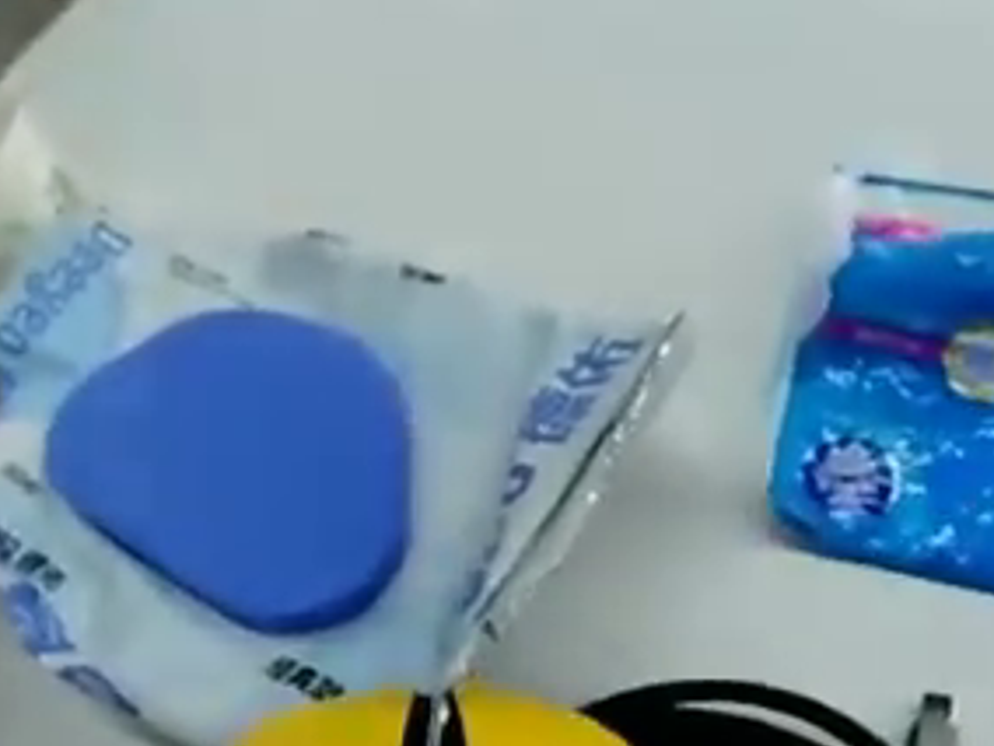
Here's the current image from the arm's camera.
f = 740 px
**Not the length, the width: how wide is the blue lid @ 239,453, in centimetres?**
It measures about 6.6 centimetres.

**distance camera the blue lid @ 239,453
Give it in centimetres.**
The depth is 15.6 centimetres.

